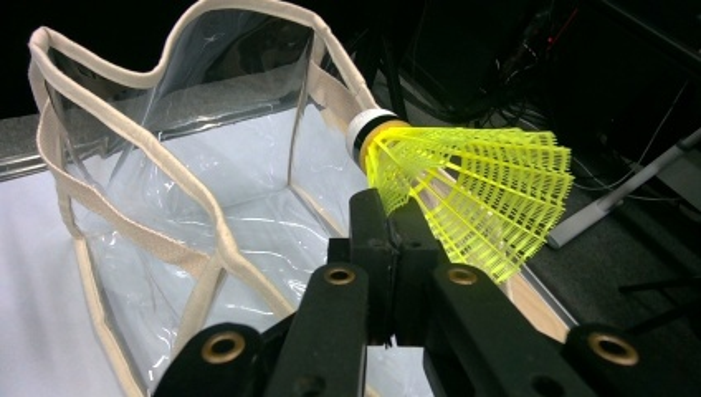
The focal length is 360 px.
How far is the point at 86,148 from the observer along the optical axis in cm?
22.8

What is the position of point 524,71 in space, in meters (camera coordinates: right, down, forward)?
(0.818, -0.589, 1.671)

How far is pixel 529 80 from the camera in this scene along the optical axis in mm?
1696

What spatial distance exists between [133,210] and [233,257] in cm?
27.2

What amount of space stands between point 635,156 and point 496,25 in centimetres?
80.1

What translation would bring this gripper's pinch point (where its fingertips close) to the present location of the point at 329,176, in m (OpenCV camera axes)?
(-0.034, -0.034, 0.337)

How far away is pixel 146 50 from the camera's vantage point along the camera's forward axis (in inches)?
40.36

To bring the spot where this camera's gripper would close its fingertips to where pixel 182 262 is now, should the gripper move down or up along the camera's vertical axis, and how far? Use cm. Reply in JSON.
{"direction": "down", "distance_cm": 2.8}

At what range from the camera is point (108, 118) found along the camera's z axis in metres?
0.185

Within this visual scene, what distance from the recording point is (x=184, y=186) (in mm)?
174

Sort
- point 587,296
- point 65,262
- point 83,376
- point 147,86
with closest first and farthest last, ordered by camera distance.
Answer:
point 147,86 → point 83,376 → point 65,262 → point 587,296

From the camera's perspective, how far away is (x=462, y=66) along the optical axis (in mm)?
1496

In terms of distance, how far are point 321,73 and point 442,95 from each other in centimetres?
143.5

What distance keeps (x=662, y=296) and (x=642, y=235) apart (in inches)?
10.45

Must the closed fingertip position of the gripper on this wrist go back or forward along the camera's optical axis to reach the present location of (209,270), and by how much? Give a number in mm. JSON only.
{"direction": "forward", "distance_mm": 44}

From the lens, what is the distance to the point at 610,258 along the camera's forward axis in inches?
51.89

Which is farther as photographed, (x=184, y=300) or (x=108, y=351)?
(x=184, y=300)

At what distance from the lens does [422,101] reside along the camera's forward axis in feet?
5.375

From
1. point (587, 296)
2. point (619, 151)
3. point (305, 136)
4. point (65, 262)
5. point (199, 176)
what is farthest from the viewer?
point (619, 151)

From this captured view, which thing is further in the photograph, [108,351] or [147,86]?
[108,351]

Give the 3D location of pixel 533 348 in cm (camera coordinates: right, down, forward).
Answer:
(2.7, 2.3, 5.3)

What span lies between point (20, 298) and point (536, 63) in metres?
1.884

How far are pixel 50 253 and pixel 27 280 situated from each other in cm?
2.7

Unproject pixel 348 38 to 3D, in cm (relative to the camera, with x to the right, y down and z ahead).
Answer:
(-0.8, -61.6, 138.8)

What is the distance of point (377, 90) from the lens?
5.199 feet

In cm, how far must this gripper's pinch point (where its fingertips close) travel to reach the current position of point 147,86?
18.3
